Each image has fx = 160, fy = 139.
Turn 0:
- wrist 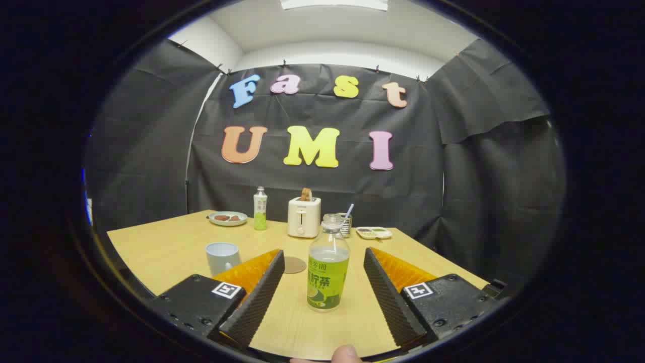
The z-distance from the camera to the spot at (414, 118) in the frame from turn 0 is thirty-six inches.
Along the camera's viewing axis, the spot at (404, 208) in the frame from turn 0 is thirty-five inches out.
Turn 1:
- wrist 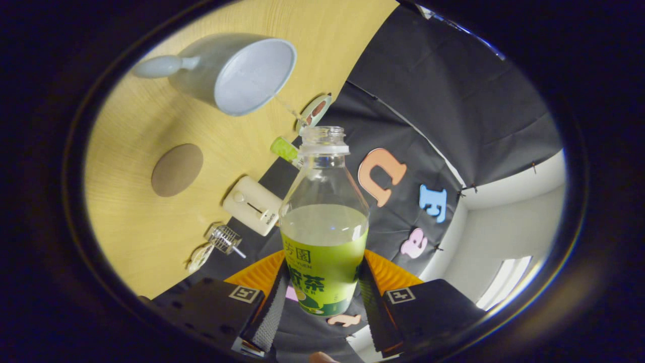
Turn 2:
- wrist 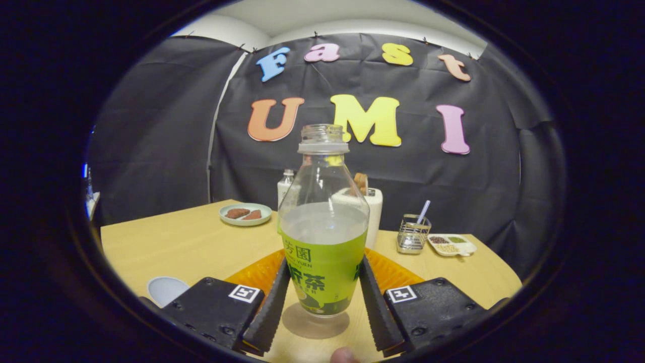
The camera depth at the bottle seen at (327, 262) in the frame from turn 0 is seven inches.
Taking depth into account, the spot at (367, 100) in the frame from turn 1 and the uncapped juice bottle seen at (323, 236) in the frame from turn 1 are forty-one inches apart.
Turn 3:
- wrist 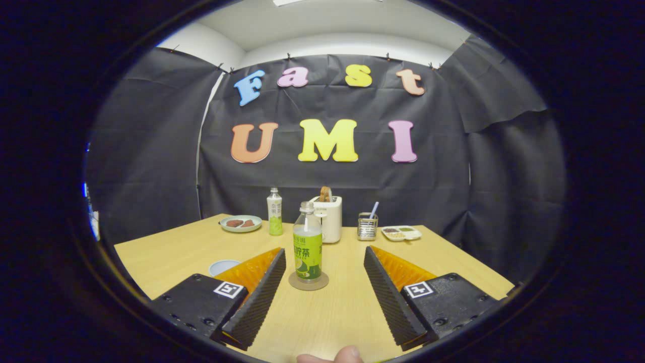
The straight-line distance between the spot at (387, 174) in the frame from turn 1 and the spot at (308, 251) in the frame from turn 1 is thirty-five inches.
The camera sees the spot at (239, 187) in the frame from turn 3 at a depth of thirty-six inches.
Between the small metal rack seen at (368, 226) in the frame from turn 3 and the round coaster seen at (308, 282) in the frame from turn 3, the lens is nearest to the round coaster.
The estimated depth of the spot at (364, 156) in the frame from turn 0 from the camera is thirty-eight inches.
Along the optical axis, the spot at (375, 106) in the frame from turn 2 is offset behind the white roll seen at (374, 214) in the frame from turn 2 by eleven inches.
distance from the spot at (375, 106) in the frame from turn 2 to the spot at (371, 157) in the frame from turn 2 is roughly eleven inches
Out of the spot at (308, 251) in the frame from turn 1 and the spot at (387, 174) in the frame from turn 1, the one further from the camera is the spot at (387, 174) in the frame from turn 1.
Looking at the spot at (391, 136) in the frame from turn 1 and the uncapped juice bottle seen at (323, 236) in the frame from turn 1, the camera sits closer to the uncapped juice bottle seen at (323, 236) in the frame from turn 1.
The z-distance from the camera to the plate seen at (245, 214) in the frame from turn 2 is twenty-two inches.
